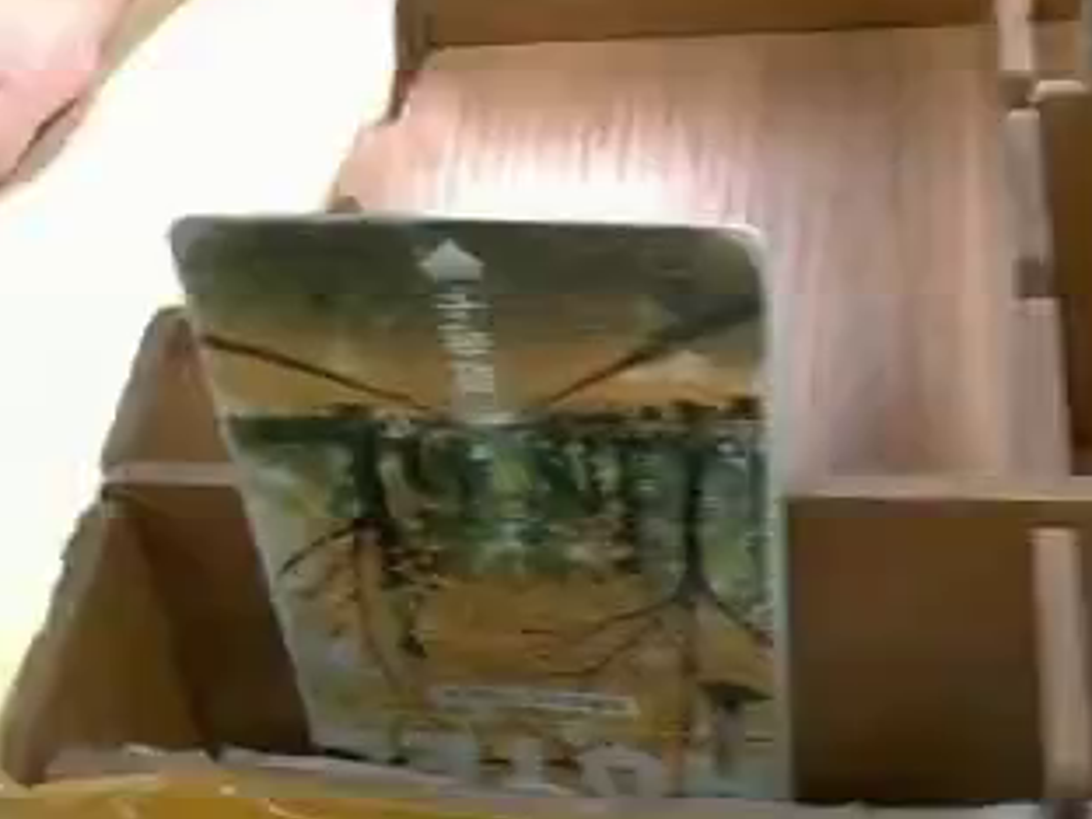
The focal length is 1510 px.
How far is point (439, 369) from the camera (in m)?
0.14
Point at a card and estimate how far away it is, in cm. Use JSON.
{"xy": [484, 376], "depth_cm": 13.6}
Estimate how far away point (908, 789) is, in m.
0.16
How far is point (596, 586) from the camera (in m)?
0.15
